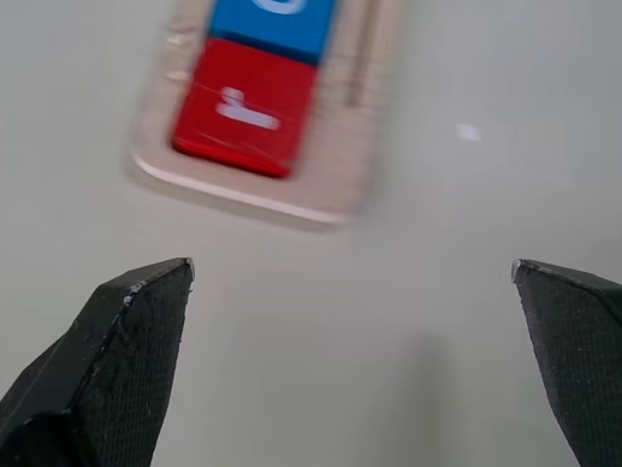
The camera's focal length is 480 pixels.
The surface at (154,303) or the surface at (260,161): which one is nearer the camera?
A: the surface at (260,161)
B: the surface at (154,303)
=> B
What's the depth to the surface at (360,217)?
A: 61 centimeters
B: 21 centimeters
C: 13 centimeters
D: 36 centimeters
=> C
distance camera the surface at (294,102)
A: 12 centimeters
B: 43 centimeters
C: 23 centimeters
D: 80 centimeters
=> A
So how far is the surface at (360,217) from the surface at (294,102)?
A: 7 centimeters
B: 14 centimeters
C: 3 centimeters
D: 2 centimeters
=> C
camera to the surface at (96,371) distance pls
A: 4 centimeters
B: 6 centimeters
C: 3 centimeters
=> B
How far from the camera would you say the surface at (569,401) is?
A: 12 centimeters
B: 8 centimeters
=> B
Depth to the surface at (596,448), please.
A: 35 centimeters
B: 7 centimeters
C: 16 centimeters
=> B
